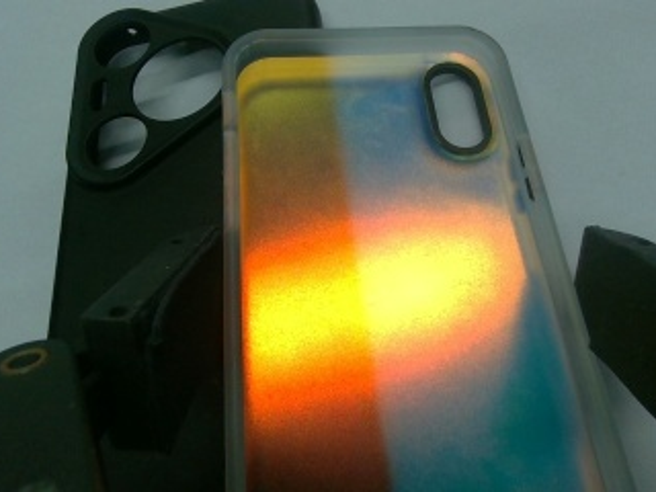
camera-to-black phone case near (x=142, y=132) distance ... 0.134 m
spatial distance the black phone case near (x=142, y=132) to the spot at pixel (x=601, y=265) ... 0.124 m
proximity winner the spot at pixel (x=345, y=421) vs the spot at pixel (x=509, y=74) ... The spot at pixel (x=345, y=421)
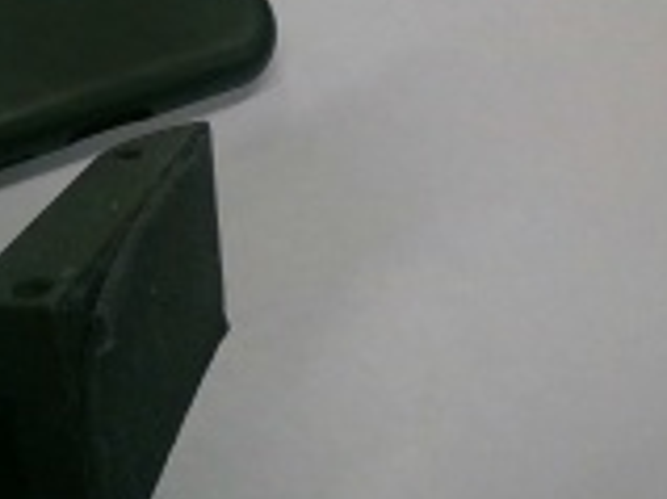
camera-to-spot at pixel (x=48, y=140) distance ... 0.155 m
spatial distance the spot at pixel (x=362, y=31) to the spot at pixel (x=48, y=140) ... 0.069 m
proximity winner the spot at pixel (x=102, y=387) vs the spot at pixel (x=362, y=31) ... The spot at pixel (x=102, y=387)
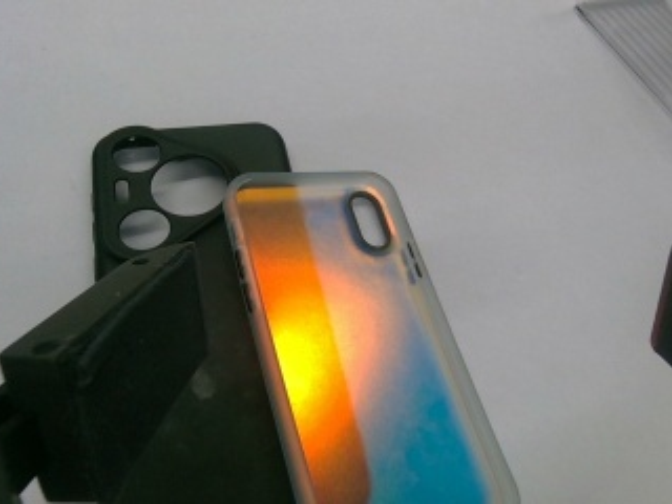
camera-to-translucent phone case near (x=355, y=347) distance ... 0.169 m
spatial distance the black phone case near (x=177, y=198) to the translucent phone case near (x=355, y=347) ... 0.098 m
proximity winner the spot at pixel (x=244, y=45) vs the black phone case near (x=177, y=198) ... The black phone case near (x=177, y=198)
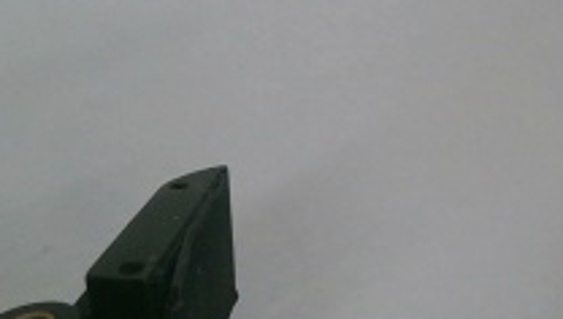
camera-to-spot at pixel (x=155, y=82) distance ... 0.188 m
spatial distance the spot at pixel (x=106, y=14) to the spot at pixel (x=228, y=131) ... 0.055 m
